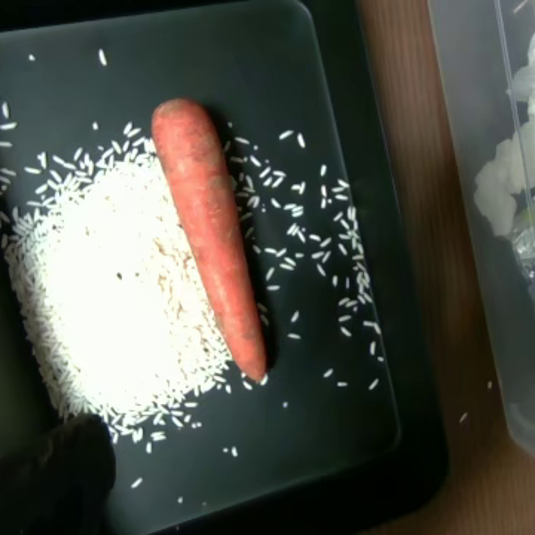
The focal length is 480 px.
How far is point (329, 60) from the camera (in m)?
0.244
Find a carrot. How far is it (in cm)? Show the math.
Location: (183, 128)
Edge pixels: (172, 100), (264, 373)
Apparent size = √((264 - 172)² + (373 - 100)²) = 288 px
Actual size ≈ 13.6 cm
Depth = focal length · actual size / apparent size = 480 · 13.6 / 288 = 22.7 cm
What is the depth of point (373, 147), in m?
0.232
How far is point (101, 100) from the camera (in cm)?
22.5
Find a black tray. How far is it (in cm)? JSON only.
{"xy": [338, 467], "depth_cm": 26.7}
